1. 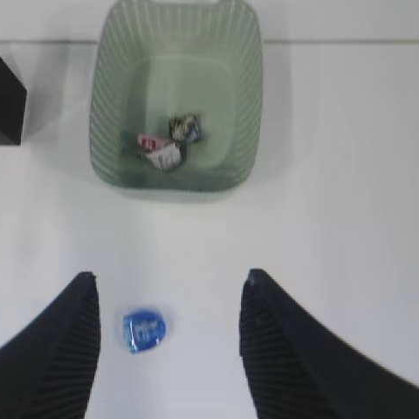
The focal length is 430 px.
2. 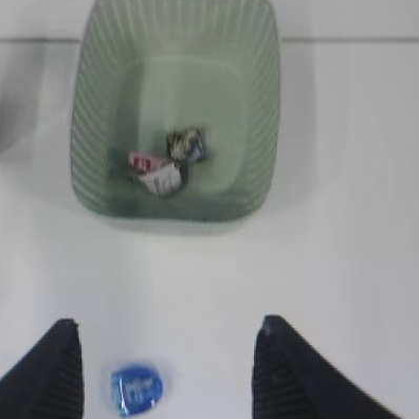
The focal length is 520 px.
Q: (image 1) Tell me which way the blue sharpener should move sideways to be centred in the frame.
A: right
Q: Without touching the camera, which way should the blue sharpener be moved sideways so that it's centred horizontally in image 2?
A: right
